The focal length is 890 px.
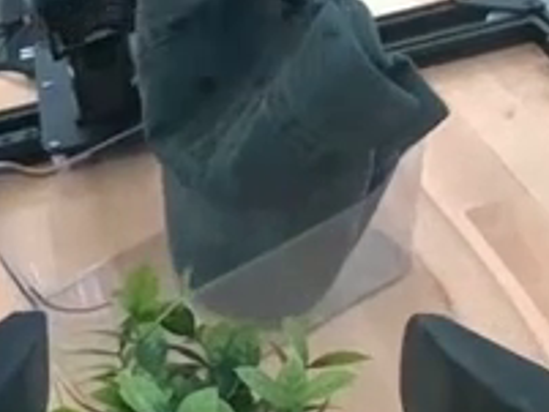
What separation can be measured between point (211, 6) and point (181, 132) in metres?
0.080

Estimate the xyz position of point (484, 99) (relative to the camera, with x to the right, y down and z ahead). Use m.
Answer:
(0.165, -0.085, 0.746)

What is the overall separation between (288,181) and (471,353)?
1.326ft

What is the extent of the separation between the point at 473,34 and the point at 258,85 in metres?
0.380

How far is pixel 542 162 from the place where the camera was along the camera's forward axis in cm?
67.0

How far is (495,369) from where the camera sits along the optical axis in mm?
92

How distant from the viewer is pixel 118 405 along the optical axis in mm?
334

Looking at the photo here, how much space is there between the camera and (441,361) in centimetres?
9.7

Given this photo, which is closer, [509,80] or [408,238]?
[408,238]

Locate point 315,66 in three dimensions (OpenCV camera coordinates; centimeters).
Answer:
(1.9, -7.0, 45.9)

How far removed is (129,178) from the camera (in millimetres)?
709

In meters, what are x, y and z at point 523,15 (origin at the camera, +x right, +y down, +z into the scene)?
(0.213, -0.167, 0.818)

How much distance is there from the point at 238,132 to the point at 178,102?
0.058 metres

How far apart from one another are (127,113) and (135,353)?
1.394ft

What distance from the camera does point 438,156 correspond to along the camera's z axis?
0.688 m

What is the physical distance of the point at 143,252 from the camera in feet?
2.085

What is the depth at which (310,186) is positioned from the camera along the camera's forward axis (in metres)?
0.500

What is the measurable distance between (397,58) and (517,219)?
0.194m

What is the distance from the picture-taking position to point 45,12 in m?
0.663
